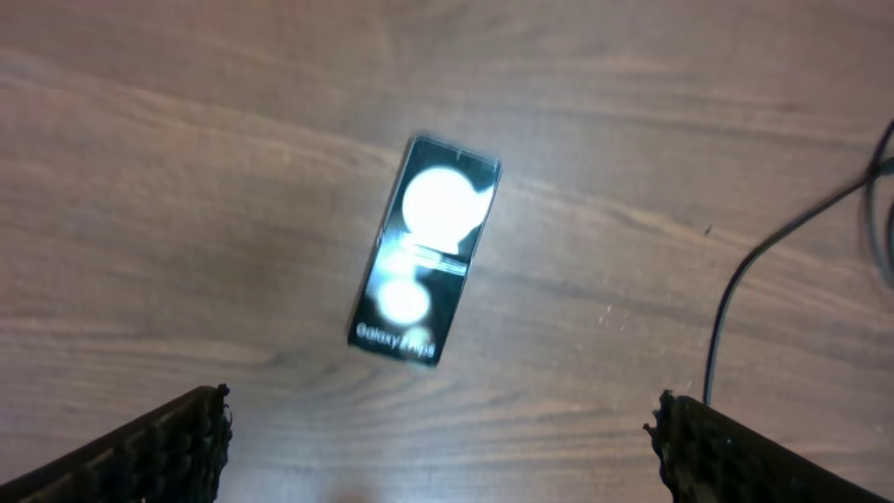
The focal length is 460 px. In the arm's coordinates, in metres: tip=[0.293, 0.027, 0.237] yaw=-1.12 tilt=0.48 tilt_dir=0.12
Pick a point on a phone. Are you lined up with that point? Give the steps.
Phone: at (449, 179)
Spot straight below the gripper: (391, 297)
Offset right in the picture ≈ 0.042 m
Offset up in the picture ≈ 0.086 m
Picture right, in the arm's axes = (cos(yaw), sin(yaw)) = (cos(-1.12), sin(-1.12)) = (0.436, -0.900)
Picture up, in the arm's axes = (-sin(yaw), cos(yaw)) = (0.900, 0.436)
Move = offset right * picture right + offset up * picture up = 0.042 * (0.436, -0.900) + 0.086 * (0.900, 0.436) = (0.096, 0.000) m
Target = tip + move = (0.293, 0.027) + (0.096, 0.000) = (0.389, 0.027) m
Length of the move = sqrt(0.096^2 + 0.000^2) = 0.096 m
Lined up (within 0.02 m)? 0.096 >= 0.02, so no
